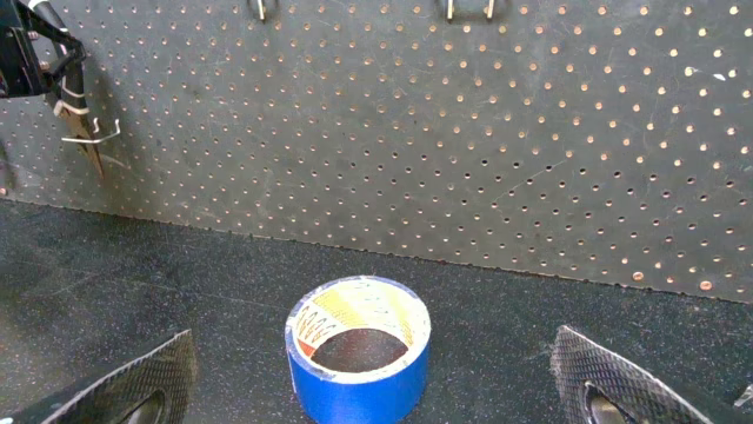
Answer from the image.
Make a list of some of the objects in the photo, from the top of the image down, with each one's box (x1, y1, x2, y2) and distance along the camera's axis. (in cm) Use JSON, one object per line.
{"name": "black pegboard", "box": [0, 0, 753, 302], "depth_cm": 29.3}
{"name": "blue tape roll", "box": [286, 276, 431, 423], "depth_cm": 22.0}

